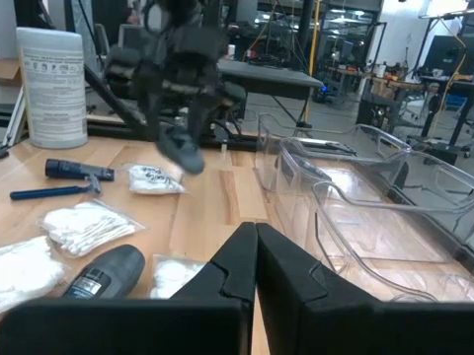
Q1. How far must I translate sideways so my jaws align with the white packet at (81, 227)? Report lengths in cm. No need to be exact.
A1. Left by 18 centimetres

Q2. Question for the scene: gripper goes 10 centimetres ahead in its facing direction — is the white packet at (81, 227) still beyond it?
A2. Yes

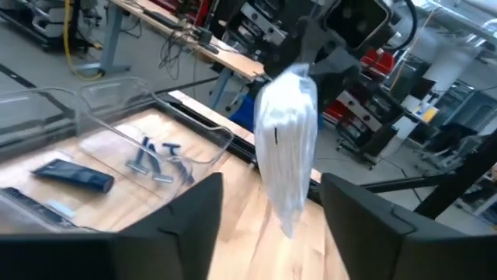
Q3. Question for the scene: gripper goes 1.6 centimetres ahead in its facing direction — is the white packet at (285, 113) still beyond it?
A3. Yes

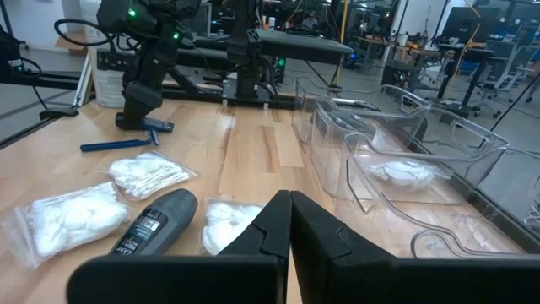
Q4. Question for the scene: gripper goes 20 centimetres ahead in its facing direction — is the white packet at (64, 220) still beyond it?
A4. No

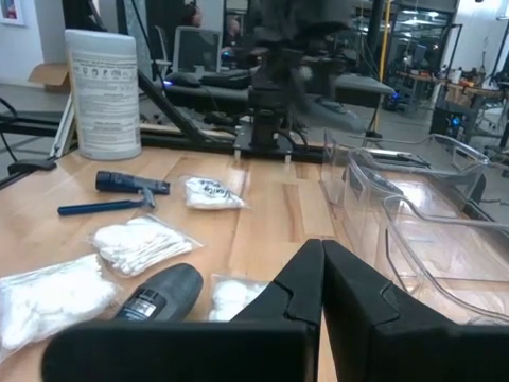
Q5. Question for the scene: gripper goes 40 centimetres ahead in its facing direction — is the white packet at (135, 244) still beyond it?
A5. No

